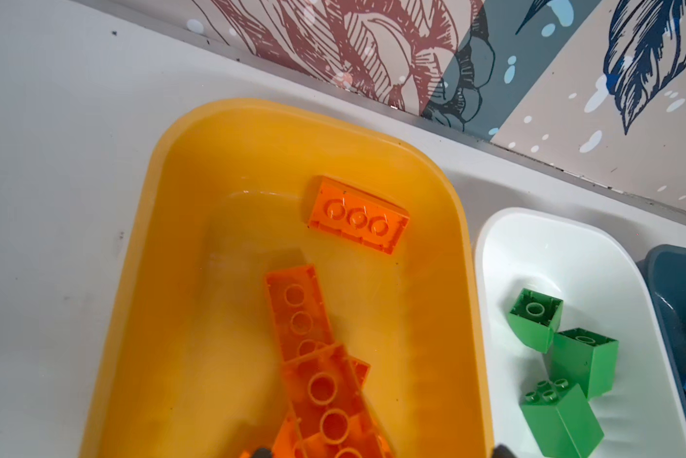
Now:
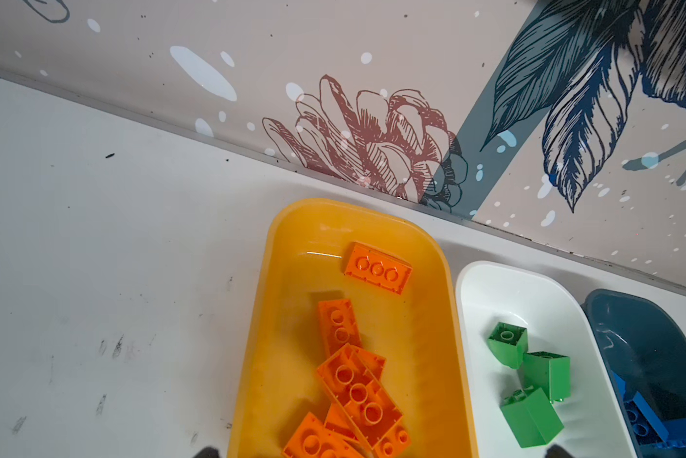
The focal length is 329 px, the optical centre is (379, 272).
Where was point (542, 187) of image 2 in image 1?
[594, 95]
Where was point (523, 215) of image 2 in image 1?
[559, 137]
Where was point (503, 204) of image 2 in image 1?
[536, 120]
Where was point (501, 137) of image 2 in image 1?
[552, 9]
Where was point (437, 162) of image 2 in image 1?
[451, 51]
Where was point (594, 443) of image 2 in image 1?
[640, 451]
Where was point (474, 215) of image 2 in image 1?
[494, 135]
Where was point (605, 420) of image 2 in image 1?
[660, 428]
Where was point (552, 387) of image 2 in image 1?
[593, 381]
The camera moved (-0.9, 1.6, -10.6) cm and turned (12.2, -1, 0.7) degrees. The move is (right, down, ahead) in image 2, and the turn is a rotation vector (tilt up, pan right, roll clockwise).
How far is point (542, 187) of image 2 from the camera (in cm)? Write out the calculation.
Match in image 1: (594, 95)
Lens distortion: small, but non-square pixels can throw off triangulation
Depth ≈ 45.7 cm
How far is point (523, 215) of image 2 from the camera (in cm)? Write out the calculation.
Match in image 1: (559, 137)
Lens distortion: small, but non-square pixels can throw off triangulation
Depth ≈ 49.3 cm
